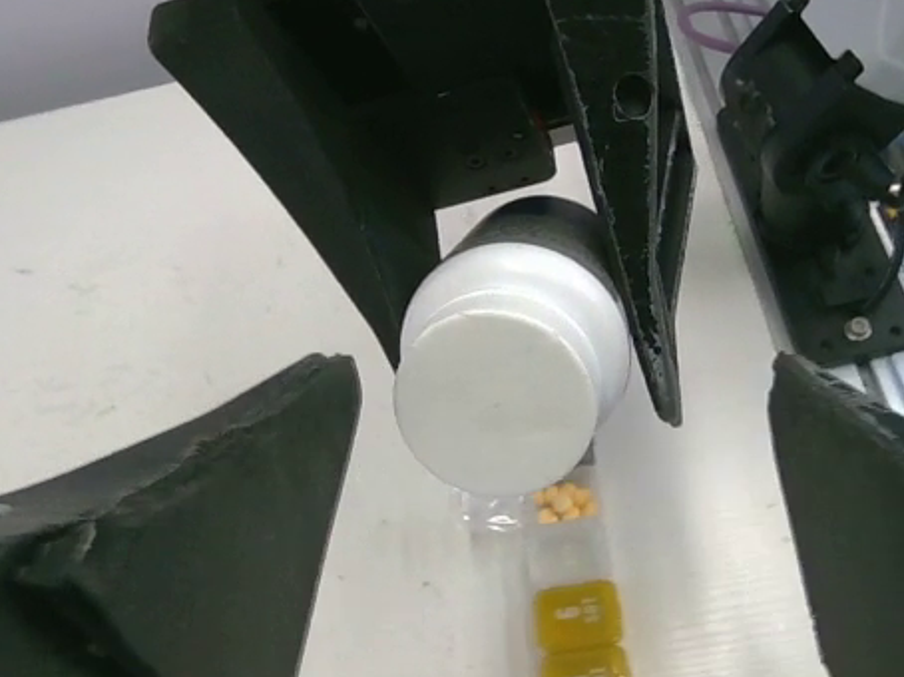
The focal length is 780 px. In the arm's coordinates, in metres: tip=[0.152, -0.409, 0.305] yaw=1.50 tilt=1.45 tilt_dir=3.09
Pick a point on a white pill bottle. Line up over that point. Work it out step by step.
White pill bottle: at (514, 363)
Where the gripper would land: (558, 375)
Gap right in the image ≈ -0.007 m
Gap up in the image ≈ 0.000 m
Image right, in the arm's axes = (cos(yaw), sin(yaw)) = (cos(1.50), sin(1.50)) = (0.071, 0.997)
Image up, in the arm's axes = (-sin(yaw), cos(yaw)) = (-0.997, 0.071)
Move = gap right × image right + gap up × image up = -0.007 × (0.071, 0.997) + 0.000 × (-0.997, 0.071) = (0.000, -0.007) m
Goal = tip + move = (0.152, -0.409) + (0.000, -0.007) = (0.152, -0.416) m
Length of the move = √(0.000² + (-0.007)²) = 0.007 m
Already lined up (within 0.02 m)? 0.007 < 0.02, so yes
